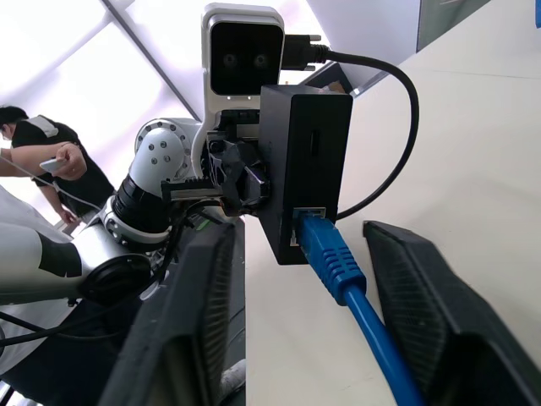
**Which is closer: the spot at <47, 255>, the spot at <409, 257>?**
The spot at <409, 257>.

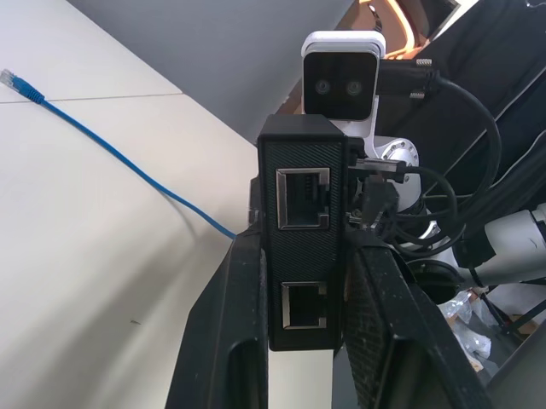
**Which is closer: the spot at <276, 292>, the spot at <194, 219>?**
The spot at <276, 292>.

